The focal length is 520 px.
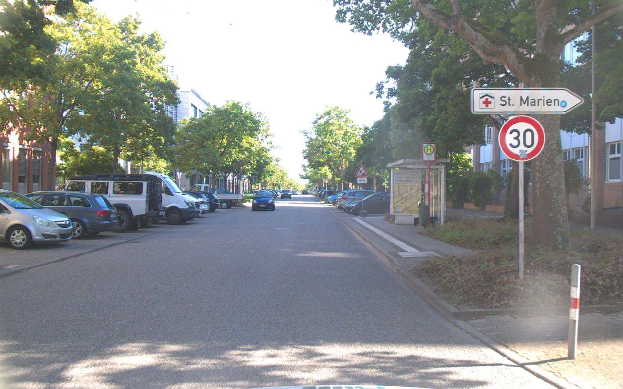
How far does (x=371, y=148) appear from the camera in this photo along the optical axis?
1712 inches

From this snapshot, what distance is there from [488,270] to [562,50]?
13.2 feet

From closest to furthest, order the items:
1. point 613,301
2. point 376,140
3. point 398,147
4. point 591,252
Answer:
point 613,301
point 591,252
point 398,147
point 376,140

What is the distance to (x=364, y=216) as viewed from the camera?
28.1 meters

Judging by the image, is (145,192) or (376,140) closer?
(145,192)

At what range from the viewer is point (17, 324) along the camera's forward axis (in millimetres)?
5991

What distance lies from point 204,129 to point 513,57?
41350mm

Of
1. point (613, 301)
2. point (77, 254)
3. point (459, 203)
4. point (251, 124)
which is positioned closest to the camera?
point (613, 301)

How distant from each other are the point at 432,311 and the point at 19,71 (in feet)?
33.5

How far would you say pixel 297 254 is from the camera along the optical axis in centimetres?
1312

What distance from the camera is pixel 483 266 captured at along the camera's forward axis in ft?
26.1

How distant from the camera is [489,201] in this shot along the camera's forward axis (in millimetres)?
35416

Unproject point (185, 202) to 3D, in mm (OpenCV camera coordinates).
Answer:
(-6100, 482, 24433)

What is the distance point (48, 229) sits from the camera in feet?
44.3

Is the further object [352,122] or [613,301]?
[352,122]

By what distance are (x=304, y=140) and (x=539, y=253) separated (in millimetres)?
61548

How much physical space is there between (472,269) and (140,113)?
80.8 feet

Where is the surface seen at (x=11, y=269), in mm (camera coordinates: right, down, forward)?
(-5982, 1467, 10281)

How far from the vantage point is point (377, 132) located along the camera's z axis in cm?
4338

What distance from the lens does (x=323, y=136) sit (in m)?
72.7

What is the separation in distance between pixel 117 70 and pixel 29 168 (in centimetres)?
1105

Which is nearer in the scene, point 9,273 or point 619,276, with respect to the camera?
point 619,276

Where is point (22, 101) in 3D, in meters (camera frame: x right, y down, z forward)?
(-15.65, -4.57, 27.87)
